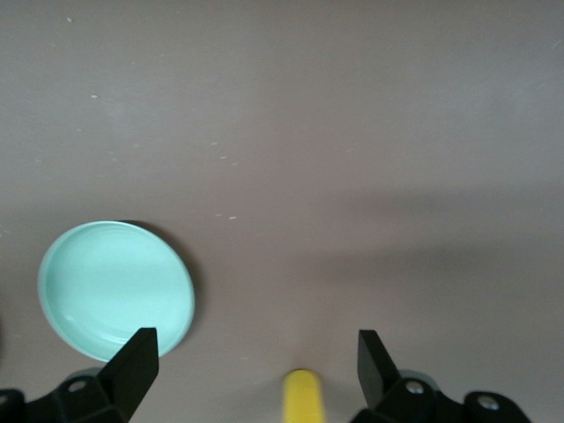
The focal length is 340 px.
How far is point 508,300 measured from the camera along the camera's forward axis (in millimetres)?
450

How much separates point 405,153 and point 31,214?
492mm

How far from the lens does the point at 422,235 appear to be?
1.430ft

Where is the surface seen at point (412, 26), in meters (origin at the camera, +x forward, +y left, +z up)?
(0.388, -0.148, 0.214)

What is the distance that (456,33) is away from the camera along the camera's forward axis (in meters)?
0.388

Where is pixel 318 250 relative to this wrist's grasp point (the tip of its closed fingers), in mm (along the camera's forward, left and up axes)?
(281, -55, 11)

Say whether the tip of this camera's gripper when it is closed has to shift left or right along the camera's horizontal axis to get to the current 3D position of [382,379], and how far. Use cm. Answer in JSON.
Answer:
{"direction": "right", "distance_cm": 4.3}

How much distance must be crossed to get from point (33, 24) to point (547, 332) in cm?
76.1

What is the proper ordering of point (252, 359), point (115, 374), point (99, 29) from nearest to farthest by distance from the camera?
point (115, 374), point (99, 29), point (252, 359)

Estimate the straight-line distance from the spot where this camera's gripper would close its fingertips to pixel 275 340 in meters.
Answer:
0.331

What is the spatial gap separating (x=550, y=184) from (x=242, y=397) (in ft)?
1.642

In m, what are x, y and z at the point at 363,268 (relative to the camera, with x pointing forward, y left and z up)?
(0.447, -0.104, -0.073)

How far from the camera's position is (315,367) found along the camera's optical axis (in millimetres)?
480

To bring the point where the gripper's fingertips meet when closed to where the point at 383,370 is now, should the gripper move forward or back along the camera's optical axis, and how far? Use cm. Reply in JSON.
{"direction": "back", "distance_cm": 4.9}

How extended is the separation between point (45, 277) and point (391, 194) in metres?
0.458

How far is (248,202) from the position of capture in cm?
43.5

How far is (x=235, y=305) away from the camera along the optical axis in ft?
1.526

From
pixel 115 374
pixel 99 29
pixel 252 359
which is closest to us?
pixel 115 374

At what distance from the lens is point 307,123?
413mm

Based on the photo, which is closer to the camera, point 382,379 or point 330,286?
point 382,379

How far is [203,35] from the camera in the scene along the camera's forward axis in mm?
396

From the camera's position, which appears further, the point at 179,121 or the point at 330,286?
the point at 330,286

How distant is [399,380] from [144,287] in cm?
41.7

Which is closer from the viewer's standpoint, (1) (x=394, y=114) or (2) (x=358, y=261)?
(1) (x=394, y=114)

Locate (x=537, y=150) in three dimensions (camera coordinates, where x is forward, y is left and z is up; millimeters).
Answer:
(411, -308, 76)

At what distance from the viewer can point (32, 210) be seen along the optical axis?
44.8 cm

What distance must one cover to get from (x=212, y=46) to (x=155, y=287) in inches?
12.42
